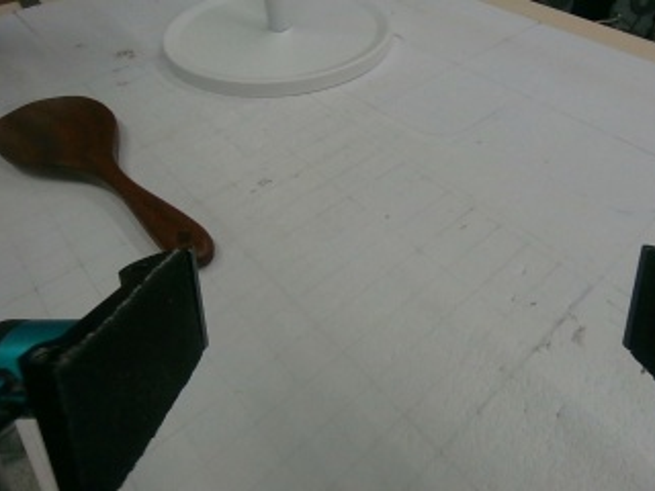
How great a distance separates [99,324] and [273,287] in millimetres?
165

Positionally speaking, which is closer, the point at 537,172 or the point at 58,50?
the point at 537,172

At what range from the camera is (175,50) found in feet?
1.305

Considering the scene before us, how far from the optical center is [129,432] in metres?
0.070

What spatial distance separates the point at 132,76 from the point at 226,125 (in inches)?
4.77

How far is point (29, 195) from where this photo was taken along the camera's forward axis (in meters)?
0.294

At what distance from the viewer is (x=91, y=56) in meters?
0.420

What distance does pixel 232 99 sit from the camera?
1.167 ft

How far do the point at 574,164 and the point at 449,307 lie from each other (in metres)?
0.146

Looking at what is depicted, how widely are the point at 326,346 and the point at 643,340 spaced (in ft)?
0.463

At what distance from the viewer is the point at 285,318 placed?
8.61 inches

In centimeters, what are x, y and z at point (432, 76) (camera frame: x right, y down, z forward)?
(8.8, -14.0, 36.2)

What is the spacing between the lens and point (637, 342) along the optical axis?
85mm

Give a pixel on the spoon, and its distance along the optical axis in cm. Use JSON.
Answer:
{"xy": [86, 154], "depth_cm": 29.5}

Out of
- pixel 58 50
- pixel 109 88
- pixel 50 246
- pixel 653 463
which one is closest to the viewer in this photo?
pixel 653 463

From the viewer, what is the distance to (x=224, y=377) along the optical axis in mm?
200

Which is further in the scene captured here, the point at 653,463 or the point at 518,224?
the point at 518,224

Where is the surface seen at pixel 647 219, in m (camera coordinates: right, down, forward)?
(0.186, -0.015, 0.242)
